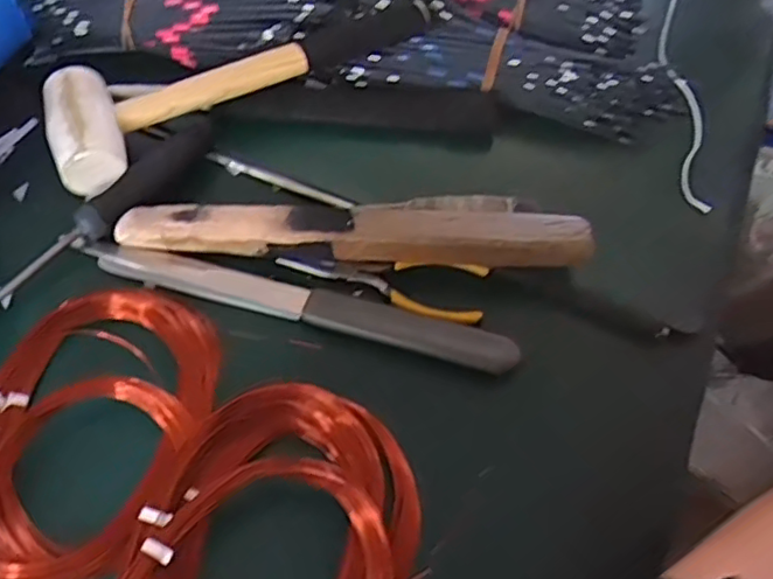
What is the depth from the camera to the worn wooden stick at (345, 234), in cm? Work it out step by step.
Edges: (119, 219), (592, 234)
Real size parallel to the image plane ≈ 27.9 cm
Apparent size = √((592 - 119)² + (234 - 219)²) = 473 px
Focal length ≈ 680 px
Distance = focal length × real size / apparent size = 680 × 27.9 / 473 = 40.1 cm
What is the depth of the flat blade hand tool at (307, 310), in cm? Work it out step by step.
Edges: (100, 252), (520, 360)
Real size parallel to the image plane ≈ 25.1 cm
Apparent size = √((520 - 100)² + (360 - 252)²) = 434 px
Distance = focal length × real size / apparent size = 680 × 25.1 / 434 = 39.3 cm
